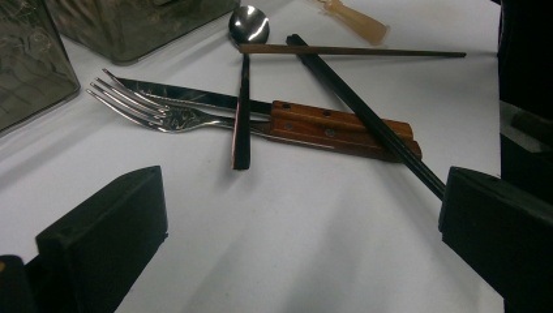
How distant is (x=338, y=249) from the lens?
14.1cm

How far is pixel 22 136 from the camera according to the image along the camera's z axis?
153 mm

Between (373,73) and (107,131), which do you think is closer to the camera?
(107,131)

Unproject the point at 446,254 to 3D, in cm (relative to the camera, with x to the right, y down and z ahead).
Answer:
(9.0, 5.2, 14.9)

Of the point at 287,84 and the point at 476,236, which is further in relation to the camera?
the point at 287,84

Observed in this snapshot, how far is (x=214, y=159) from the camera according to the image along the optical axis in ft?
0.54

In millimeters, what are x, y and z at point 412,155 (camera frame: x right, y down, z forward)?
(80, -1, 165)

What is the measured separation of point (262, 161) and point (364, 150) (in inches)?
2.53

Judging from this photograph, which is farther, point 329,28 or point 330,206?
point 329,28

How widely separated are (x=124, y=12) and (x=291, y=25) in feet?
0.53

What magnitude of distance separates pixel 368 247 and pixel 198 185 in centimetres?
9.4

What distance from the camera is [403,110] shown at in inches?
8.87

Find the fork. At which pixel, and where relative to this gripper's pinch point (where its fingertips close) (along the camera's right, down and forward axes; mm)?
(140, 110), offset (-93, -36, 60)

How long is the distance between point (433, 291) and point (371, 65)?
195mm

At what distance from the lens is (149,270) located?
0.12 metres

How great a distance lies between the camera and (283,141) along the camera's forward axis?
18.1cm

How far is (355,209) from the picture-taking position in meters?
0.16

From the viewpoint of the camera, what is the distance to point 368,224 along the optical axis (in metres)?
0.15
